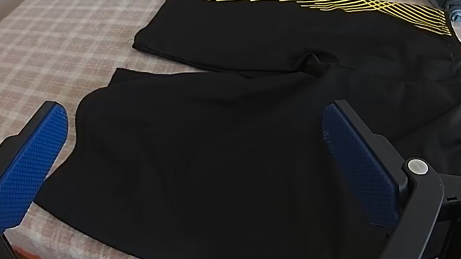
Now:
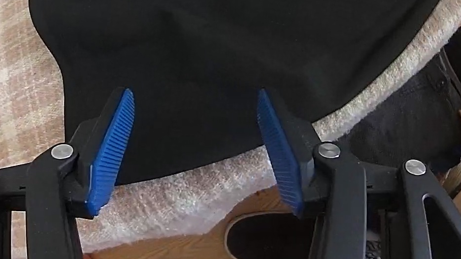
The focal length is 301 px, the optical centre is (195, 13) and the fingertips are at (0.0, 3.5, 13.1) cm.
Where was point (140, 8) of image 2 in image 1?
[134, 148]
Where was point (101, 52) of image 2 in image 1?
[98, 155]
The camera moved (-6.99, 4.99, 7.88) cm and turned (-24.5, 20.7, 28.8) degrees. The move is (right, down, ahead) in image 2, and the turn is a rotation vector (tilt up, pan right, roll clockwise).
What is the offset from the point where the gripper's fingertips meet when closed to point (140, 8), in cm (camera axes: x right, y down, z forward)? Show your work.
Match in image 1: (134, 148)
Lens distortion: large, but it mostly cancels out here
Corrected for the turn = (134, 148) rotated by (24.5, -20.7, -28.8) degrees = (69, 61)
Shift in x = 69 - 140 = -71 px
Pixels from centre = 69 - 195 = -126 px
Depth = (focal length × move right - pixels from centre × move ahead) / shift = (301 × (-6.99) - (-126) × 7.88) / (-71) = (-2103.99 - (-992.88)) / (-71) = -1111.11 / (-71) = 15.6 cm
Right of the camera = (x - centre x) × depth / focal length = (140 - 195) × 15.6 / 301 = -2.9 cm
Down from the camera = (y - centre y) × depth / focal length = (8 - 13) × 15.6 / 301 = -0.3 cm
Offset = (right, down, depth) - fingertips = (-2.9, -0.3, 15.6) - (0.0, 3.5, 13.1) = (-2.9, -3.8, 2.5) cm
Is that point where the fingertips would close? no
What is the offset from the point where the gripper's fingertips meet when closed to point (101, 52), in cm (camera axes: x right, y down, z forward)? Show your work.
Match in image 1: (98, 155)
Lens distortion: large, but it mostly cancels out here
Corrected for the turn = (98, 155) rotated by (24.5, -20.7, -28.8) degrees = (41, 86)
Shift in x = 41 - 101 = -60 px
Pixels from centre = 41 - 195 = -154 px
Depth = (focal length × move right - pixels from centre × move ahead) / shift = (301 × (-6.99) - (-154) × 7.88) / (-60) = (-2103.99 - (-1213.52)) / (-60) = -890.47 / (-60) = 14.8 cm
Right of the camera ≈ -4.8 cm
Down from the camera ≈ 2.0 cm
Offset = (right, down, depth) - fingertips = (-4.8, 2.0, 14.8) - (0.0, 3.5, 13.1) = (-4.8, -1.5, 1.7) cm
Is that point where the fingertips would close? no
